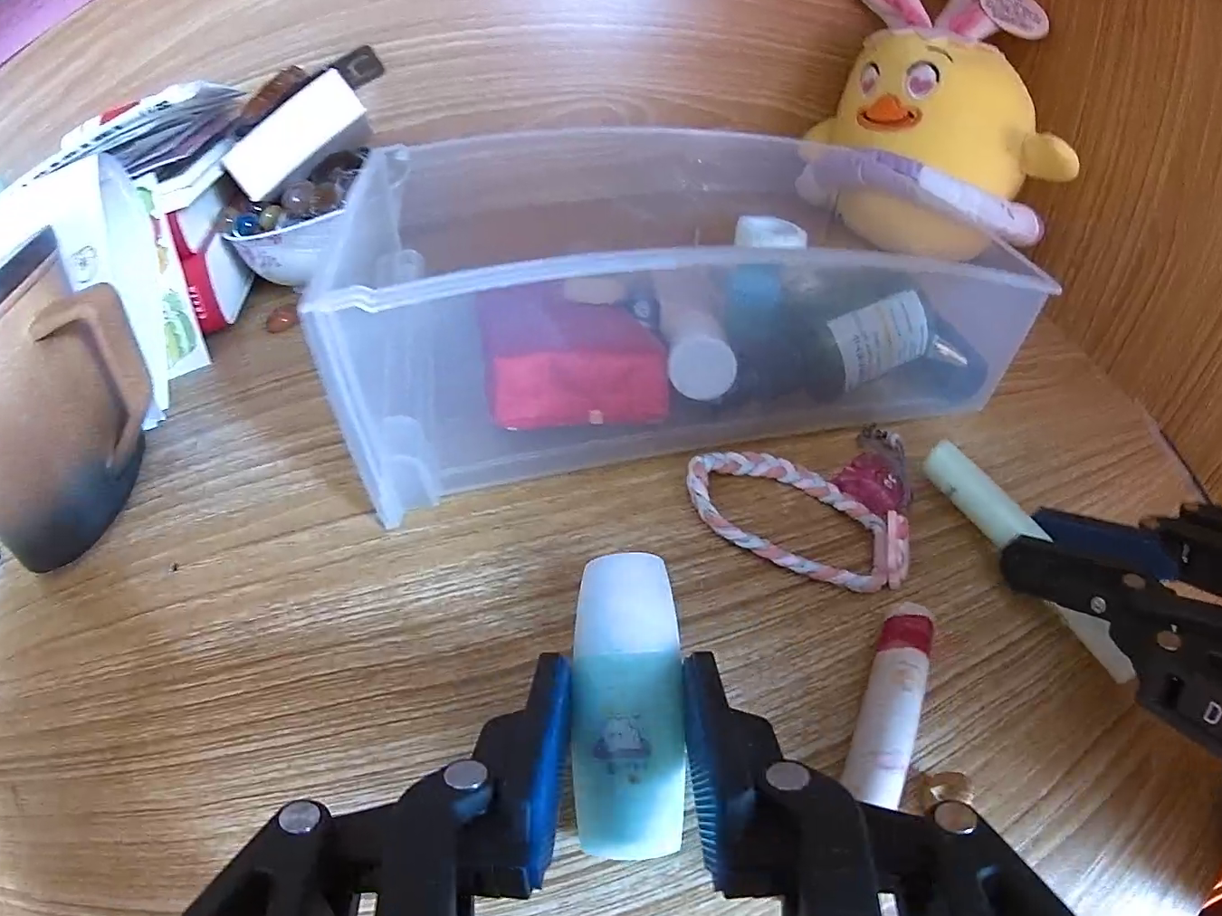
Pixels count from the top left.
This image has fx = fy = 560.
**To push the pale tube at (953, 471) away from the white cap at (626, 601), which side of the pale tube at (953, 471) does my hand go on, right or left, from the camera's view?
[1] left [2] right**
[1] left

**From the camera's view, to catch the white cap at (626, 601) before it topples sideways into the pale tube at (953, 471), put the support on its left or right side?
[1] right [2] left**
[1] right

